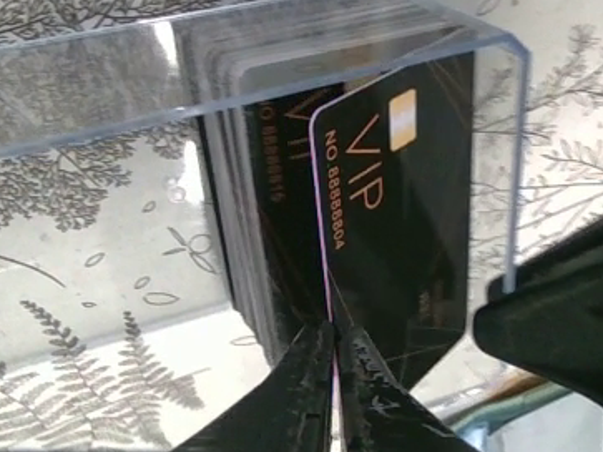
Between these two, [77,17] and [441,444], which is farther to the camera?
[77,17]

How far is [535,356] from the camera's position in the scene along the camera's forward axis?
164mm

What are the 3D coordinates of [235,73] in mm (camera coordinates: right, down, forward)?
(-13, -30, 144)

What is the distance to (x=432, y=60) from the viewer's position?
148mm

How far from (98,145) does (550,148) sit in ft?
0.474

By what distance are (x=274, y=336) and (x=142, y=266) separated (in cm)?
4.9

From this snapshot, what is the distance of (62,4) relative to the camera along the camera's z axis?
16.8 centimetres

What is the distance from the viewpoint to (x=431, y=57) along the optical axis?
14.7cm

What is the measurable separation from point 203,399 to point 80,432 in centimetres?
4.0

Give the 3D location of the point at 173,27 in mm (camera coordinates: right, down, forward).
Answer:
(-31, -49, 178)

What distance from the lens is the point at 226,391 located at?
241 millimetres

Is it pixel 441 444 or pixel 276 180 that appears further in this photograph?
pixel 276 180

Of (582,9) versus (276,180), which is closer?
(276,180)

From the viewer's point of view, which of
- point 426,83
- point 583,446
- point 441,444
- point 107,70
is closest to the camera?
point 441,444

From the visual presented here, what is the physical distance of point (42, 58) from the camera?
0.563 ft

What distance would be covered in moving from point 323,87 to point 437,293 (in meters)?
0.068

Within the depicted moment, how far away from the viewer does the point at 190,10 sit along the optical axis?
0.178m

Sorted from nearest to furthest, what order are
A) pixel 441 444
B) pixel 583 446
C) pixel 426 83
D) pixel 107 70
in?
pixel 441 444
pixel 426 83
pixel 107 70
pixel 583 446

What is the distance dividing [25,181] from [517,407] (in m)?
0.208

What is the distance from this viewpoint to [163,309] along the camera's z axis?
0.711 ft

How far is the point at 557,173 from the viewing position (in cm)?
24.3

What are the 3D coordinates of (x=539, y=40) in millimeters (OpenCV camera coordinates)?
(73, -56, 215)

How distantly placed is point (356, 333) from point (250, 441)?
0.057m
